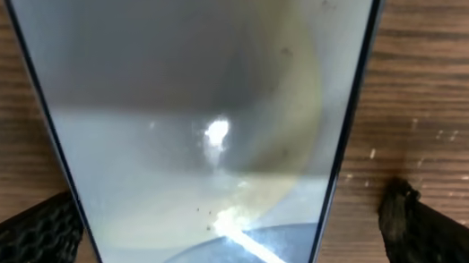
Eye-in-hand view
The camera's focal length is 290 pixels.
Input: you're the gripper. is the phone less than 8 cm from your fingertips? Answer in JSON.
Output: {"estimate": true}
